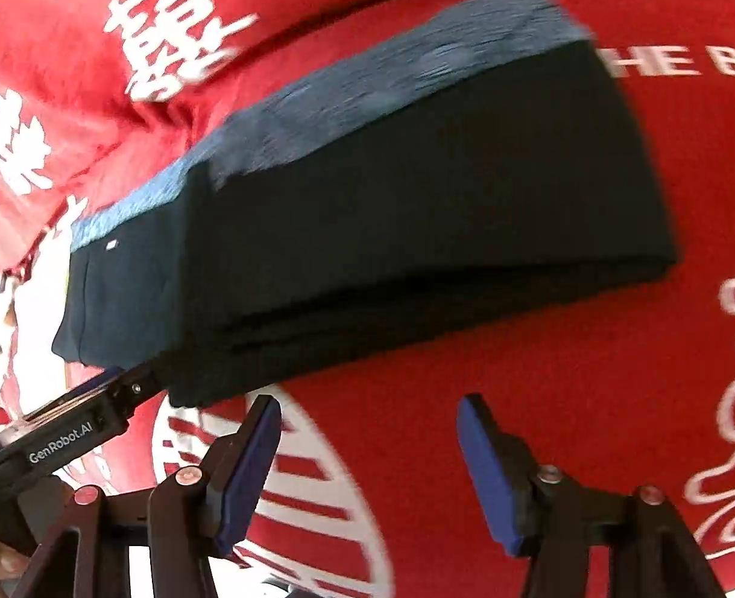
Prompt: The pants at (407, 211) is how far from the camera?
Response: 16.4cm.

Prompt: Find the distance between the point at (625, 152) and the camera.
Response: 12.0cm.

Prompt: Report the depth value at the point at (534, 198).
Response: 13.8cm.

